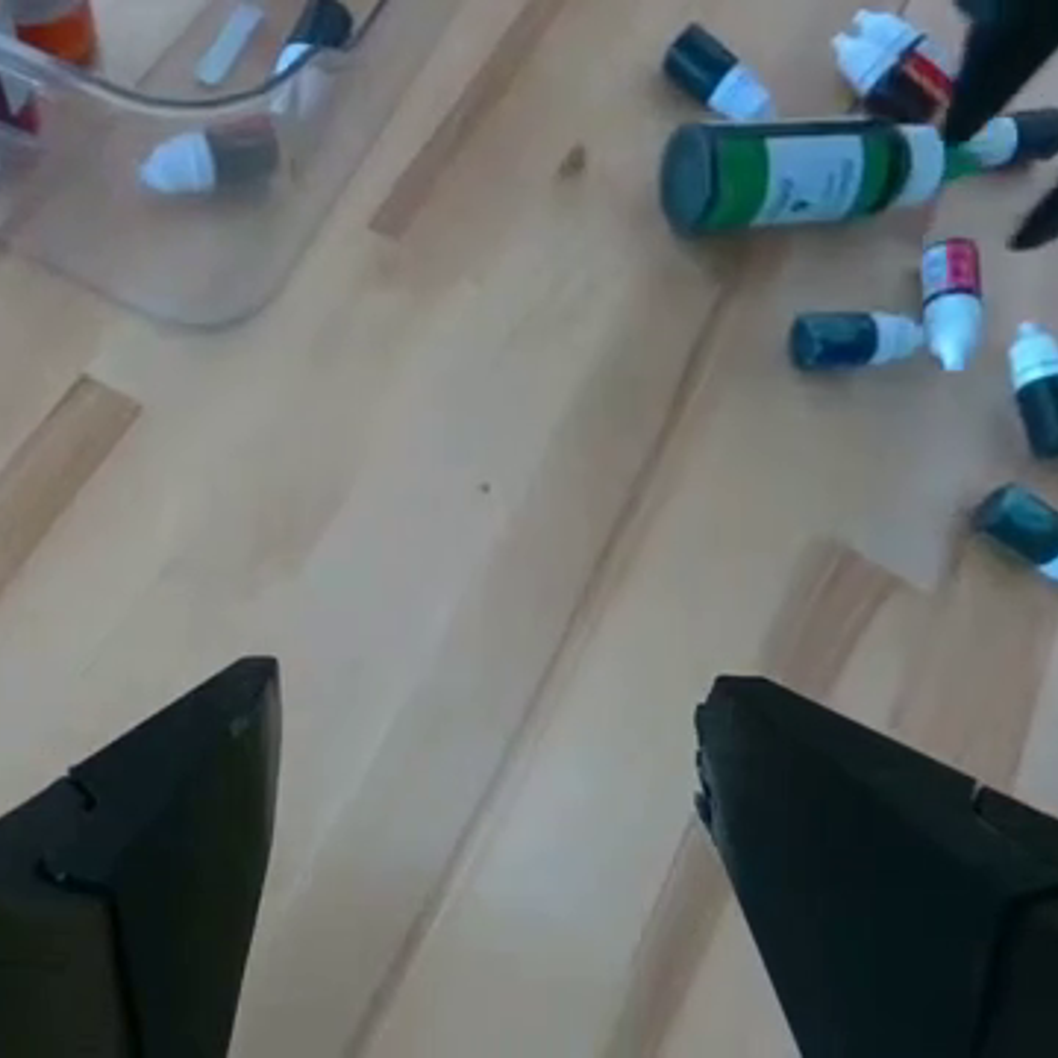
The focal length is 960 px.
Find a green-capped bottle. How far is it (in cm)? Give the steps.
Location: (780, 171)
Edge pixels: (816, 123), (819, 223)
Span in the image = √((819 - 816)² + (223 - 123)²) = 100 px
Real span ≈ 3.3 cm
Depth = focal length × real span / span in the image = 960 × 3.3 / 100 = 31.7 cm
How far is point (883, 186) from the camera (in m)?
0.331
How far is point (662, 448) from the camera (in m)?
0.308
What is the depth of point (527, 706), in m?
0.273
